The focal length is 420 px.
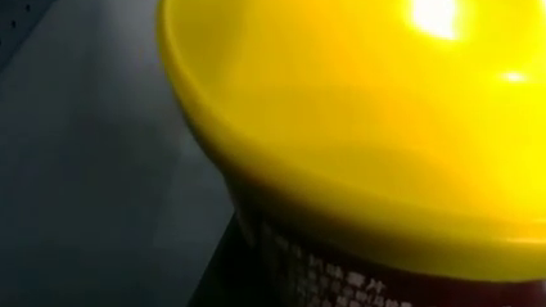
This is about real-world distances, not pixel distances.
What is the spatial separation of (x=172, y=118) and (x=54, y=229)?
0.340 feet

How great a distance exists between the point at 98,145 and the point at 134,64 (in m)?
0.086

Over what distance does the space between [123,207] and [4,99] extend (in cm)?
14.5

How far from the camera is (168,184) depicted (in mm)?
276

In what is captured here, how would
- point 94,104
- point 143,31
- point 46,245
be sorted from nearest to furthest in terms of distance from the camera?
point 46,245, point 94,104, point 143,31

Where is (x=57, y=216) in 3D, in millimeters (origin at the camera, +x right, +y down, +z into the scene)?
(-128, 38, 265)

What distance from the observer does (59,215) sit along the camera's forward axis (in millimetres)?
265

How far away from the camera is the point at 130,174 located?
0.927 feet

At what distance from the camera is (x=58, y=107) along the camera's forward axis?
0.328m

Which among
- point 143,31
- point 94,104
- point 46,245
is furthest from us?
point 143,31

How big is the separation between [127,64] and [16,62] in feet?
0.288

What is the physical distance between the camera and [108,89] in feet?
1.108

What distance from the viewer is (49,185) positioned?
280 mm

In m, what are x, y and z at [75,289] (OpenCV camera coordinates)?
(-0.105, 0.073, 0.234)

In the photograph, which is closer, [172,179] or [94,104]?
[172,179]

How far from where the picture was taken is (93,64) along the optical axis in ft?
1.176

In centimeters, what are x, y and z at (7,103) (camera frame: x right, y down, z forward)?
(-19.2, -3.6, 33.3)

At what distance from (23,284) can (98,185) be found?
6.8 cm

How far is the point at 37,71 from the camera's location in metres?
0.356

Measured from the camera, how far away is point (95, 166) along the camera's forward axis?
0.288 metres

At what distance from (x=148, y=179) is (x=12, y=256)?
3.26 inches

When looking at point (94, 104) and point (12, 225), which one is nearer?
point (12, 225)
